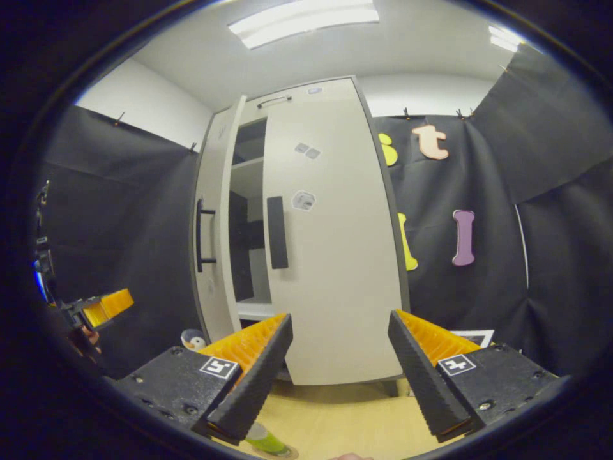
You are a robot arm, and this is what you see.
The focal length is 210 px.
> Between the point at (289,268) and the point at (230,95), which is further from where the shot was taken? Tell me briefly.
Probably the point at (230,95).
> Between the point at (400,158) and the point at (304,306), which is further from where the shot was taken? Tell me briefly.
Probably the point at (400,158).
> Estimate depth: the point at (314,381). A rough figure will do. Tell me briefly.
Somewhere near 13in.
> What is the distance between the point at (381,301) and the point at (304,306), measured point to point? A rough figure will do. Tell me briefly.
About 6in, straight-line.
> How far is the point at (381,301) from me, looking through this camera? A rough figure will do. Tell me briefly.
Somewhere near 13in.
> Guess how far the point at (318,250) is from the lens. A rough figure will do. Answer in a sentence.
That's 15in.
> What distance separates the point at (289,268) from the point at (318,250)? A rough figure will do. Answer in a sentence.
It comes to 3in.
